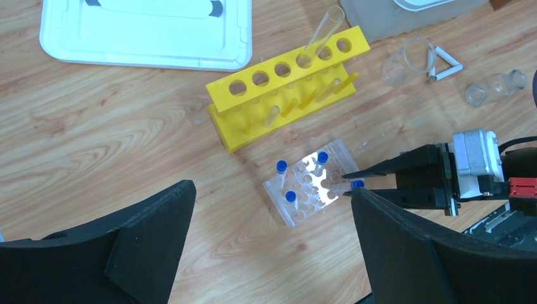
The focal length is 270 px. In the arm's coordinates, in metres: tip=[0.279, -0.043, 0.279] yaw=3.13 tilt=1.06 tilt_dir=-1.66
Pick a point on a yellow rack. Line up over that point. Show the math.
Yellow rack: at (288, 82)
Where the gripper would land: (246, 199)
Error right in the image ~ 0.042 m
Error up in the image ~ 0.147 m
Image right, in the arm's axes = (cos(yaw), sin(yaw)) = (cos(3.13), sin(3.13)) = (-1.000, 0.012)
Image up, in the arm's axes = (-sin(yaw), cos(yaw)) = (-0.012, -1.000)
Move = error right * image right + error up * image up = 0.042 * (-1.000, 0.012) + 0.147 * (-0.012, -1.000) = (-0.044, -0.146) m
Goal = tip + move = (0.279, -0.043) + (-0.044, -0.146) = (0.235, -0.189) m
Distance to move = sqrt((-0.044)**2 + (-0.146)**2) = 0.152 m
Lined up to begin with (within 0.02 m)? 0.152 >= 0.02, so no
